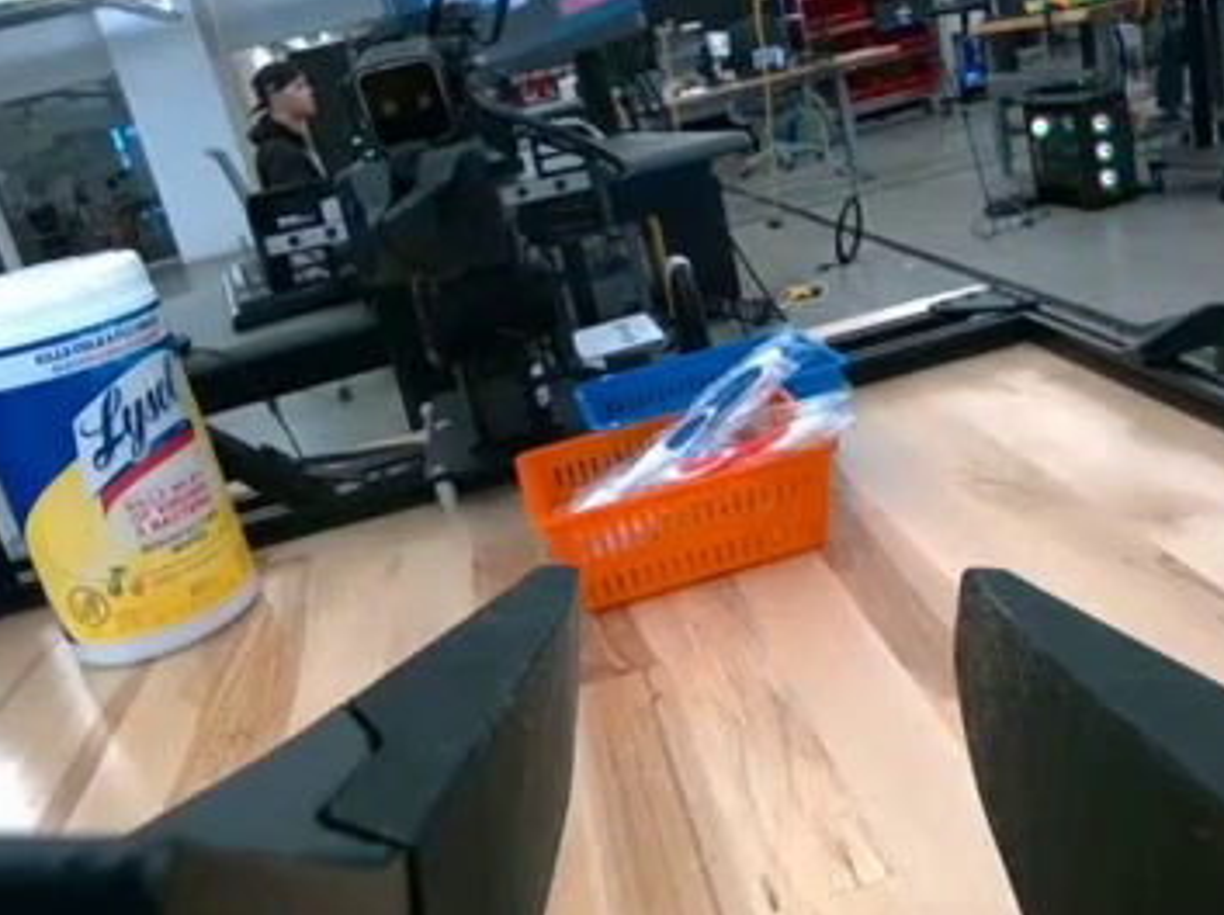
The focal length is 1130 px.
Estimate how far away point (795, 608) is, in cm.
50.7
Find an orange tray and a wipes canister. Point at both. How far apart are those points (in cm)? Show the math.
Orange tray: at (743, 518), depth ≈ 52.8 cm
Wipes canister: at (57, 348), depth ≈ 55.7 cm
Offset across the image ≈ 34.8 cm
Depth offset = 55.7 − 52.8 = 2.9 cm
Total distance = √(offset across the image² + depth offset²) = √(34.8² + 2.9²) = 34.9 cm
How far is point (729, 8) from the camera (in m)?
5.09
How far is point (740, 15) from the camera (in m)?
5.11
